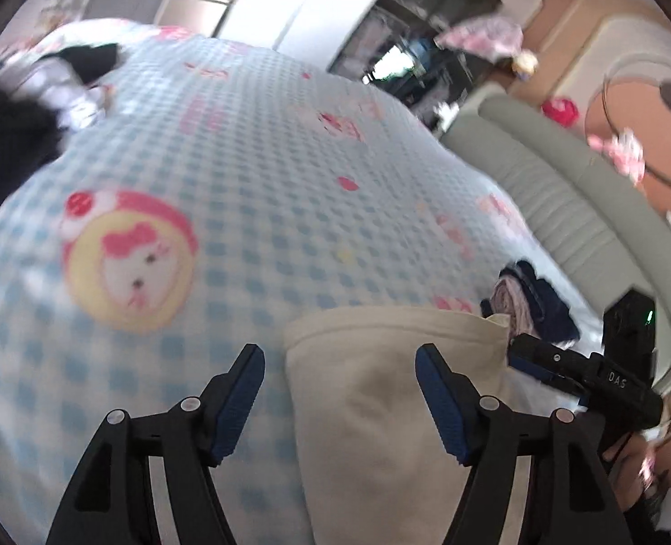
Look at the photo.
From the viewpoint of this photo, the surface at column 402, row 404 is 0.153 m away.
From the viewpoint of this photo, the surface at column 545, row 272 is 0.561 m away.
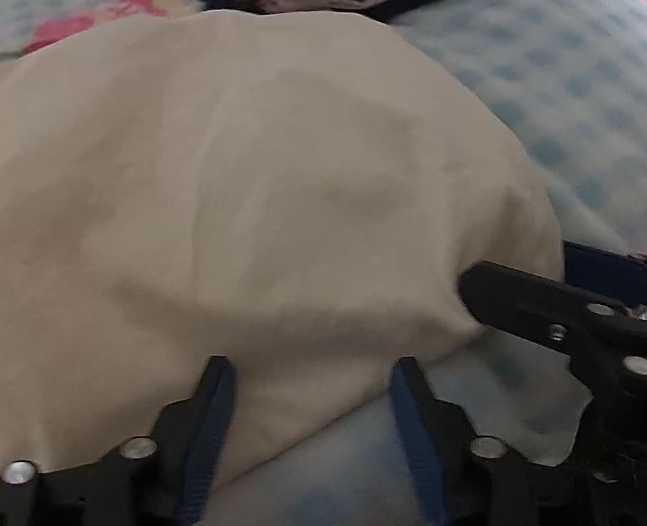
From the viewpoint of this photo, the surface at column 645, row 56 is 0.212 m away.
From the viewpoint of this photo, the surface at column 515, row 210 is 0.144 m away.
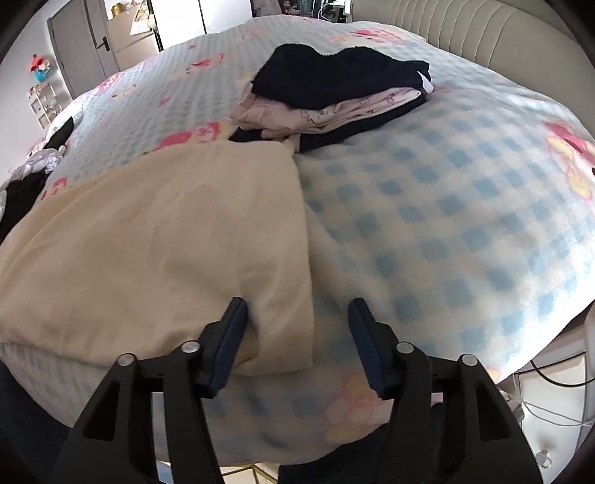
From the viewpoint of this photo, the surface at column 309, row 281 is 0.117 m away.
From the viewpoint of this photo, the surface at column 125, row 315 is 0.120 m away.
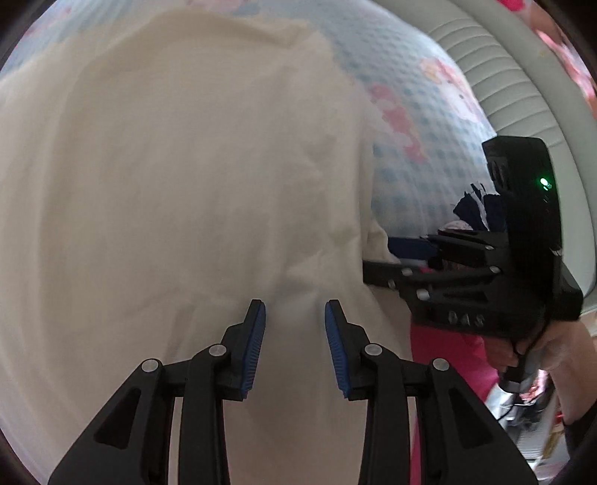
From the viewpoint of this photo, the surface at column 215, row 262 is 0.132 m away.
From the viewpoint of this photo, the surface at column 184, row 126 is 0.143 m away.
